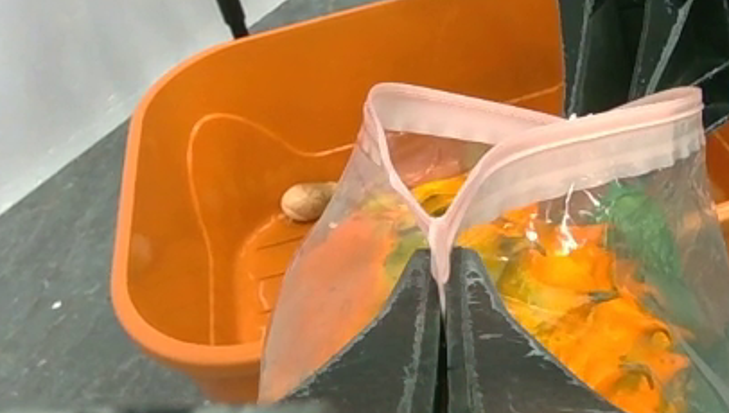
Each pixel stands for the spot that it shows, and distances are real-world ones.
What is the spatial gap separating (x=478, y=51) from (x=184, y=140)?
218mm

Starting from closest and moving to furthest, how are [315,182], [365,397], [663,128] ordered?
[365,397] → [663,128] → [315,182]

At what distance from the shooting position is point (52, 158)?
0.788 metres

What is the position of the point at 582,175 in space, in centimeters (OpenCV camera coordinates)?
(4.8, -0.7, 16.6)

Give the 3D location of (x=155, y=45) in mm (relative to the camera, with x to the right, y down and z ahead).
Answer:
(-221, -173, 854)

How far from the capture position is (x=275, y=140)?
1.914 ft

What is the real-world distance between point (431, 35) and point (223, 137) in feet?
0.539

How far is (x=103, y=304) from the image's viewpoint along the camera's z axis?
0.629 meters

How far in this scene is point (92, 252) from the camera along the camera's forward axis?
26.70 inches

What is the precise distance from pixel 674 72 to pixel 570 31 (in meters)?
0.048

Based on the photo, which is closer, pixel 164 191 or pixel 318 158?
pixel 164 191

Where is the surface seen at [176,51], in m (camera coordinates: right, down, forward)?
(-0.204, -0.172, 0.878)

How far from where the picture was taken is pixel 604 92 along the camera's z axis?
0.328 m

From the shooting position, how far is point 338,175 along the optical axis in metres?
0.607

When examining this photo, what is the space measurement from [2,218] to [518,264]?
67.8cm

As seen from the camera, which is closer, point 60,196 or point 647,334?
point 647,334

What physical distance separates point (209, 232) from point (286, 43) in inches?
5.52

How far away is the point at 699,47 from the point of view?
320 mm

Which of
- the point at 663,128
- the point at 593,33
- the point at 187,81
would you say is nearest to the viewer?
the point at 663,128

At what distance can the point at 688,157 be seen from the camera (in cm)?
17.7

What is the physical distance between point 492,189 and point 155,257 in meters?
0.311

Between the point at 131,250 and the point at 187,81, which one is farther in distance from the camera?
the point at 187,81

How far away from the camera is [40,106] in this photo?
0.777 m
